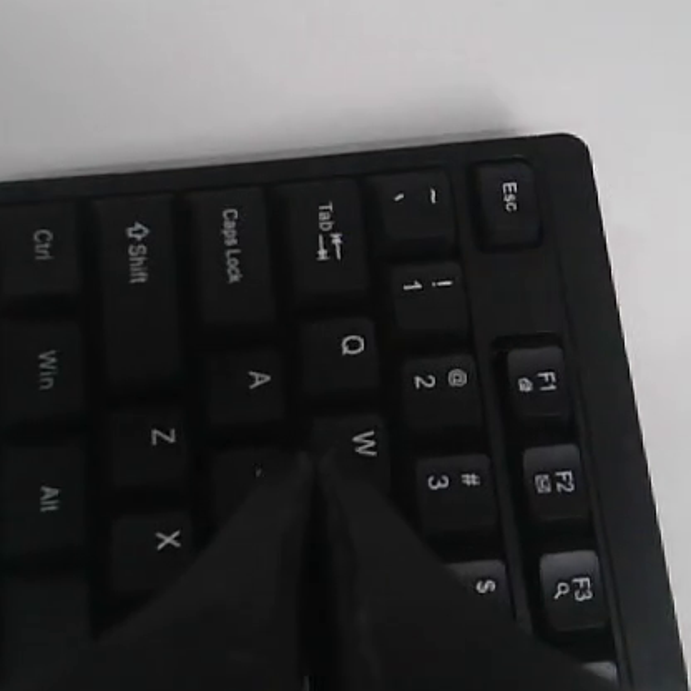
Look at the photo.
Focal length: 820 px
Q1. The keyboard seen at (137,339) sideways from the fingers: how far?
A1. left 3 centimeters

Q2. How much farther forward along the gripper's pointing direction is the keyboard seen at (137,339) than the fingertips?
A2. 5 centimeters

